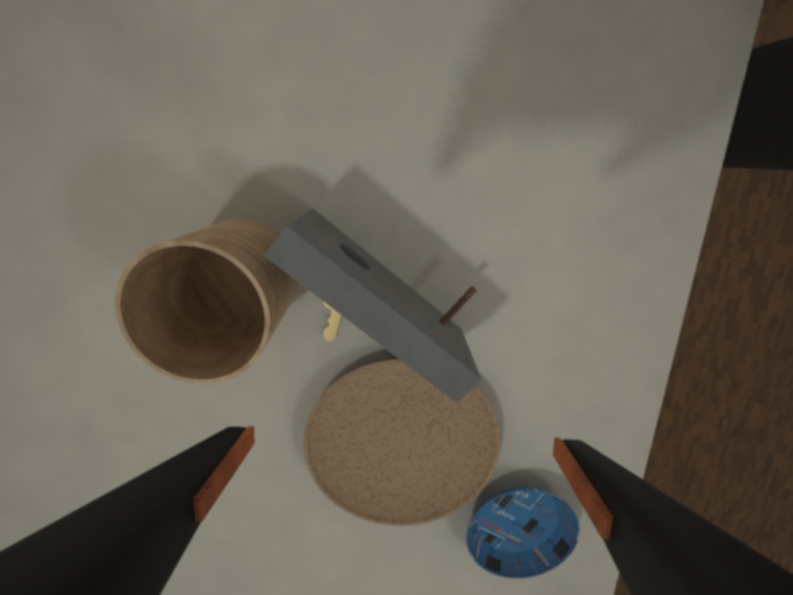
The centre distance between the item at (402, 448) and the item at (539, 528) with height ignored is 124 millimeters.
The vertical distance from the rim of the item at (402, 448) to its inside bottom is 10 millimeters.
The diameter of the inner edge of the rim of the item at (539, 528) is 87 millimeters.
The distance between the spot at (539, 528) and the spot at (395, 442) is 146 millimeters.
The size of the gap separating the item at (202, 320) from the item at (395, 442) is 60 millimeters.
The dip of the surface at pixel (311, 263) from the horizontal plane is 0 degrees.
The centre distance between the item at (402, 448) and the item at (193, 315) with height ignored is 169 millimeters.
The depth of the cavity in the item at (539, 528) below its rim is 15 millimeters.
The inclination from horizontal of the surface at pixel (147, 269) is 89 degrees.
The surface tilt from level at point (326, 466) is 23 degrees.
